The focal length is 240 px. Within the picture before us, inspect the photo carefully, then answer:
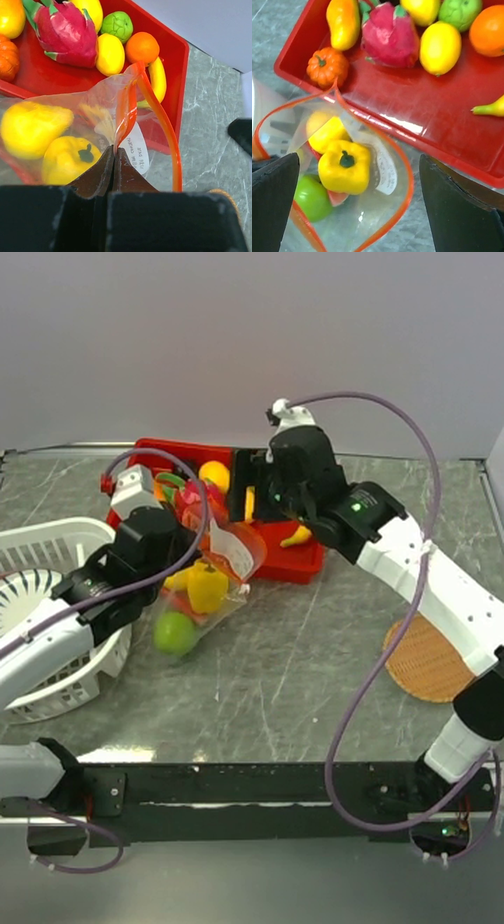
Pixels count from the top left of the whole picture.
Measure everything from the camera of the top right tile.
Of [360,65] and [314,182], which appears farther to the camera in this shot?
[360,65]

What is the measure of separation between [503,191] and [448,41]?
255 millimetres

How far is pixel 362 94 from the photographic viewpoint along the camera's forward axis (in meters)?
0.468

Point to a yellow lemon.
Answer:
[324,127]

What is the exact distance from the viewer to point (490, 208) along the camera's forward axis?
0.068m

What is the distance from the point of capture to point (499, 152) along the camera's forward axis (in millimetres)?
393

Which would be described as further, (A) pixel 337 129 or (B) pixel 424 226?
(B) pixel 424 226

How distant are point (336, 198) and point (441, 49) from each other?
289 mm

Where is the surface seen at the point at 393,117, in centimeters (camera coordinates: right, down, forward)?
(2.7, -1.6, 44.7)

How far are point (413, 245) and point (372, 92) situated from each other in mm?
282

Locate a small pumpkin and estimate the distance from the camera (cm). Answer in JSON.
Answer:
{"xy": [327, 67], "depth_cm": 44.0}

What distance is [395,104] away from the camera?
0.449 metres

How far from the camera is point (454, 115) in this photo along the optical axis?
421 mm

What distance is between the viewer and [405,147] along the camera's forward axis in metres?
0.437

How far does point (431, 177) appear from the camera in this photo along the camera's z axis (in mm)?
120

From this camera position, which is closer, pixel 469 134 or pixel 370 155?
pixel 370 155

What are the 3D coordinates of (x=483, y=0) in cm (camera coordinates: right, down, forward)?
(17.8, -21.2, 41.5)

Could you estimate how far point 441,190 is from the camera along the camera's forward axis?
0.344ft

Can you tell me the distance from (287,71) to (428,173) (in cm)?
40.9

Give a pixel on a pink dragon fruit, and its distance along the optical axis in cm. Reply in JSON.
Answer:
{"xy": [391, 35], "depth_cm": 38.2}

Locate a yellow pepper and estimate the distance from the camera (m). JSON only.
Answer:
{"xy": [344, 166], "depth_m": 0.316}
